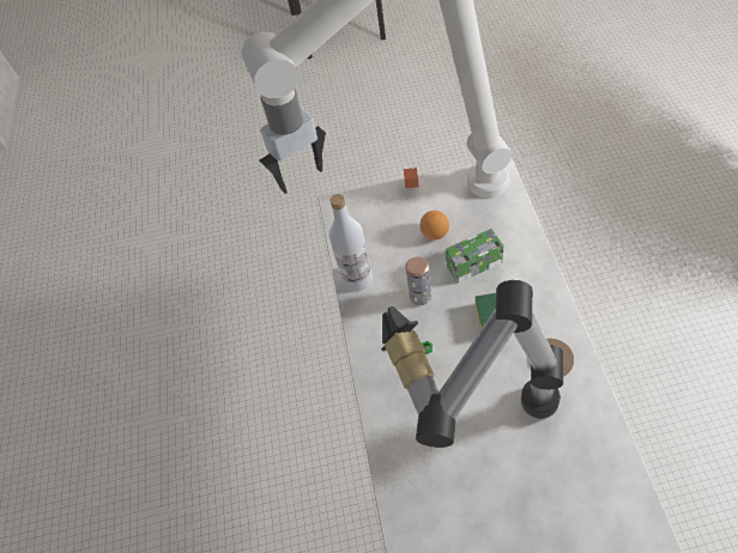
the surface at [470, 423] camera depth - 140 cm.
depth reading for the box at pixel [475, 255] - 155 cm.
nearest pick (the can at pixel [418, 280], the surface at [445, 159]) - The can at pixel [418, 280].
